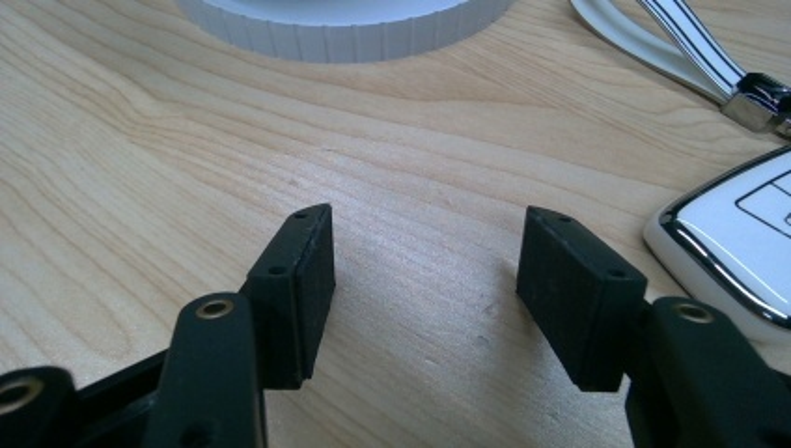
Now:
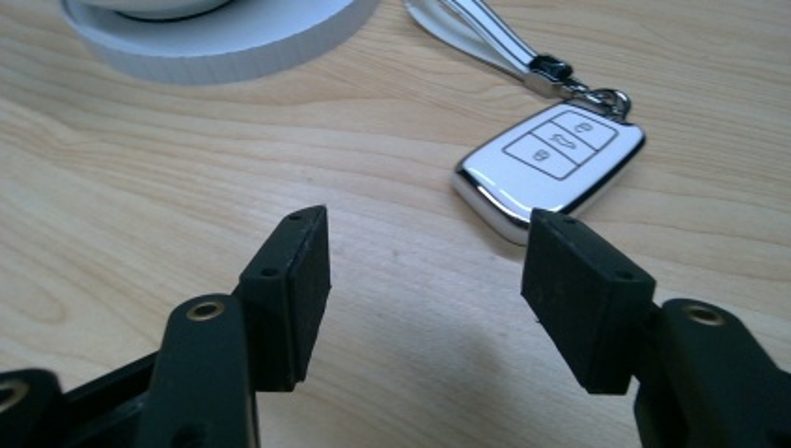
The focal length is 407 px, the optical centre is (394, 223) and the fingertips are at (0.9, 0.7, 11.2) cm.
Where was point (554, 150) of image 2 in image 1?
out of view
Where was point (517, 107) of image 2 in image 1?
[715, 139]
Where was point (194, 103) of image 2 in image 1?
[302, 84]
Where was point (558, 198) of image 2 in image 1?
out of view
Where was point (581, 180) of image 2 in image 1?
out of view
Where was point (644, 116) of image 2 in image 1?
out of view
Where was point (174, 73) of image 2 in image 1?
[280, 44]
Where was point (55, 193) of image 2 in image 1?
[128, 177]
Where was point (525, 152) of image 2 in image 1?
[766, 209]
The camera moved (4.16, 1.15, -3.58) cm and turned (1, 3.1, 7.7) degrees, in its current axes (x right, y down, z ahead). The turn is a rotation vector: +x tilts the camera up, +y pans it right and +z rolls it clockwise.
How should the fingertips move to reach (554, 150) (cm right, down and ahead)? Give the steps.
In image 1: out of view, so can't triangulate
Depth by eye ≈ 14.1 cm
Right of the camera = (x - centre x) × depth / focal length = (554 - 394) × 14.1 / 407 = 5.5 cm
Down from the camera = (y - centre y) × depth / focal length = (150 - 223) × 14.1 / 407 = -2.5 cm
Offset = (right, down, depth) - fingertips = (5.5, -2.5, 14.1) - (0.9, 0.7, 11.2) = (4.6, -3.2, 2.9) cm
If I closed now, would that point be between the fingertips? no
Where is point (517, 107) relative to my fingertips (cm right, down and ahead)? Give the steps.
In image 1: (715, 139)
Lens distortion: small
Corrected for the turn = (715, 139) rotated by (-1, -3.1, -7.7) degrees = (667, 111)
Shift in x = 667 - 517 = 150 px
Pixels from centre = 667 - 394 = 273 px
Depth = (focal length × move right - pixels from centre × move ahead) / shift = (407 × 4.16 - 273 × (-3.58)) / 150 = (1693.12 - (-977.34)) / 150 = 2670.46 / 150 = 17.8 cm
Right of the camera = (x - centre x) × depth / focal length = (517 - 394) × 17.8 / 407 = 5.4 cm
Down from the camera = (y - centre y) × depth / focal length = (107 - 223) × 17.8 / 407 = -5.1 cm
Offset = (right, down, depth) - fingertips = (5.4, -5.1, 17.8) - (0.9, 0.7, 11.2) = (4.5, -5.8, 6.6) cm
If I closed now, would that point be between the fingertips? no
